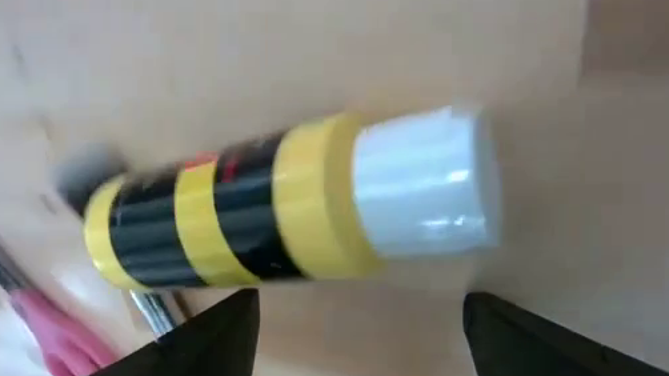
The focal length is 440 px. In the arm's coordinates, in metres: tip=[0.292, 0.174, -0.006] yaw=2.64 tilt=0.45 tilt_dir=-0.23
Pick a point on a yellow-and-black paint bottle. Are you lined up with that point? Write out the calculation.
Yellow-and-black paint bottle: pixel (285, 206)
Spot straight below the gripper: (378, 289)
Offset right in the picture ≈ -0.011 m
Offset up in the picture ≈ 0.034 m
Picture right, in the arm's axes = (cos(yaw), sin(yaw)) = (cos(2.64), sin(2.64)) = (-0.877, 0.481)
Picture up, in the arm's axes = (-sin(yaw), cos(yaw)) = (-0.481, -0.877)
Move = offset right × picture right + offset up × picture up = -0.011 × (-0.877, 0.481) + 0.034 × (-0.481, -0.877) = (-0.007, -0.035) m
Target = tip + move = (0.292, 0.174) + (-0.007, -0.035) = (0.285, 0.139) m
Distance to move = √((-0.007)² + (-0.035)²) = 0.036 m
Lined up (within 0.02 m)? 0.036 ≥ 0.02, so no
